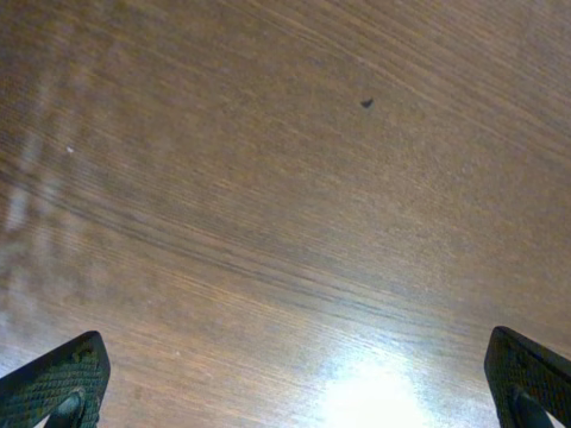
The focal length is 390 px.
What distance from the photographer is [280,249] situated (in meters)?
0.274

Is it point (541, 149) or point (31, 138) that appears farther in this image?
point (541, 149)

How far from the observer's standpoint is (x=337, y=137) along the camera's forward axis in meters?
0.261

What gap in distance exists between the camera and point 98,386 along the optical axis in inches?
3.68

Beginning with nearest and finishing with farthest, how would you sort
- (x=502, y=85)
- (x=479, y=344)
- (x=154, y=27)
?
(x=154, y=27) < (x=502, y=85) < (x=479, y=344)

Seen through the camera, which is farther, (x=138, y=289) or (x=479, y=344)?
(x=479, y=344)

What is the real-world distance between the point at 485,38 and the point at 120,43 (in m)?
0.238

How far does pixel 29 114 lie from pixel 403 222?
25.7cm

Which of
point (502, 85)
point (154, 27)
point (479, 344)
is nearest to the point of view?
point (154, 27)

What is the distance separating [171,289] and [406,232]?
172 millimetres

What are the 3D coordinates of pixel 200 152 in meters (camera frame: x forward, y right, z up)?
(0.258, -0.056, 0.040)

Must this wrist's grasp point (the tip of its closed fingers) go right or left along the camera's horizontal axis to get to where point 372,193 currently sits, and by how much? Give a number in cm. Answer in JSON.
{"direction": "right", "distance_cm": 5.9}

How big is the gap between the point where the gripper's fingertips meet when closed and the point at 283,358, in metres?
0.211

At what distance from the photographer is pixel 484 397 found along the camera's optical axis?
312 millimetres

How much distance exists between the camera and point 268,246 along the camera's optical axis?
0.273 m

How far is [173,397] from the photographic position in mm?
293

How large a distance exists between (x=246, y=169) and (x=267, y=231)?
4.5 centimetres

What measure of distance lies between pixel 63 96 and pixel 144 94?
0.162 feet

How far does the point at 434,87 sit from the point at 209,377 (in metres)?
0.264

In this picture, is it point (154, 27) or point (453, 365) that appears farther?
point (453, 365)

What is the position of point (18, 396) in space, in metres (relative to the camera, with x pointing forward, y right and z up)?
(0.068, -0.046, -0.031)

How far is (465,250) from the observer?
28.4cm

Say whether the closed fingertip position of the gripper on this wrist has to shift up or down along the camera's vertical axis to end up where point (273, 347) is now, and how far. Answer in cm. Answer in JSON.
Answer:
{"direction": "down", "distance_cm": 6.6}

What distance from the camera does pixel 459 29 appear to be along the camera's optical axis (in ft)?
0.826

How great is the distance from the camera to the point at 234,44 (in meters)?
0.246

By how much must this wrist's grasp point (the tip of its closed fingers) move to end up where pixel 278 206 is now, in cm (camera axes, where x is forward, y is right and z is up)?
(17.3, -0.7, 3.9)

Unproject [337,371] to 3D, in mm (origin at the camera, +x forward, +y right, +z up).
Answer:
(297, 40, -122)
